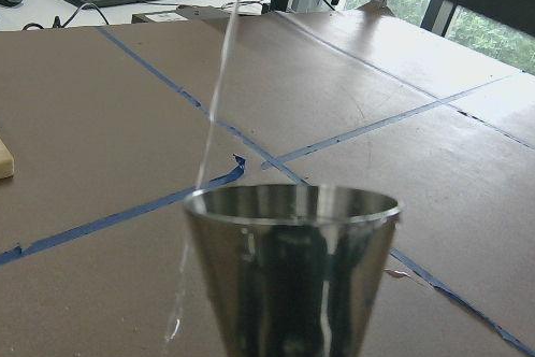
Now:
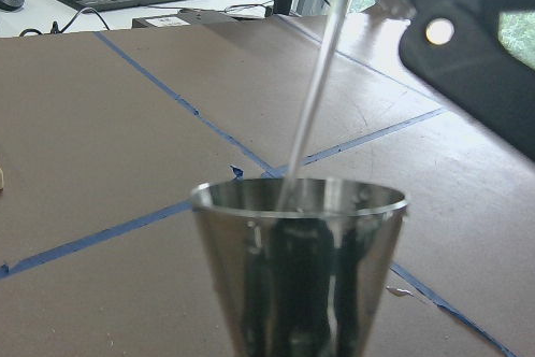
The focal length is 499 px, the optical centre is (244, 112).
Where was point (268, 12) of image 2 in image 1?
[264, 9]
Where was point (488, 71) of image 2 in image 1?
moved
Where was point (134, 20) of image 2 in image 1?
[134, 16]
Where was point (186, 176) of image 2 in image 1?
[190, 165]
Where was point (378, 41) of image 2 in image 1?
[374, 37]
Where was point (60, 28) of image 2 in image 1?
[62, 23]
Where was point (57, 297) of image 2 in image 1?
[70, 276]
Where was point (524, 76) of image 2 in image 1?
moved
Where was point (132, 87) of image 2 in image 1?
[135, 80]
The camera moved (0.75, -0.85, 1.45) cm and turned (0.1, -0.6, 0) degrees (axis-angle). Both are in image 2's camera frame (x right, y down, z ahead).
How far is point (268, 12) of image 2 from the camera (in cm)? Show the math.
Same point in image 1: (264, 9)
Lens distortion: small
Without the rotation = (264, 9) rotated by (-0.1, 0.6, 0) degrees = (269, 10)
Shift in y = 10 - 12 = -2 px, too small to triangulate
Depth by eye ≈ 134.7 cm
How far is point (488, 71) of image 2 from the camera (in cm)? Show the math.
Same point in image 1: it moved, so can't triangulate
Depth by eye ≈ 12.5 cm
